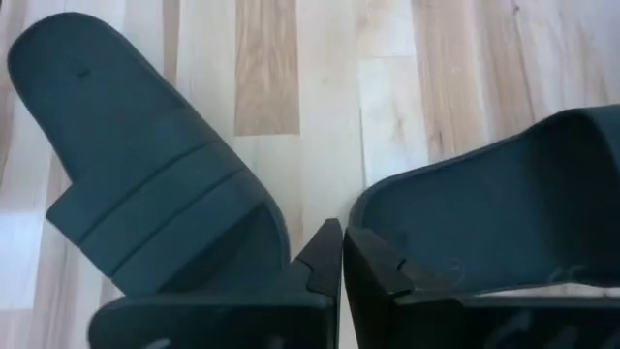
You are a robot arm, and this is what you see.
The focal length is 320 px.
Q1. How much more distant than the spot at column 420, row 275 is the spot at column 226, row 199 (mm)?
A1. 99 millimetres.

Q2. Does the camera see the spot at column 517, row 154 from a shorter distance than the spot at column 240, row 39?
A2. Yes.

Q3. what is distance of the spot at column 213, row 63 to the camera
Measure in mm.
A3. 233 millimetres.

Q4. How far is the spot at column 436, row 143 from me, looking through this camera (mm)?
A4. 217 millimetres.

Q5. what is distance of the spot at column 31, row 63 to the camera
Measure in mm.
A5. 192 millimetres.

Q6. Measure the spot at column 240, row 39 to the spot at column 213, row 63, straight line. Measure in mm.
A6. 28 millimetres.

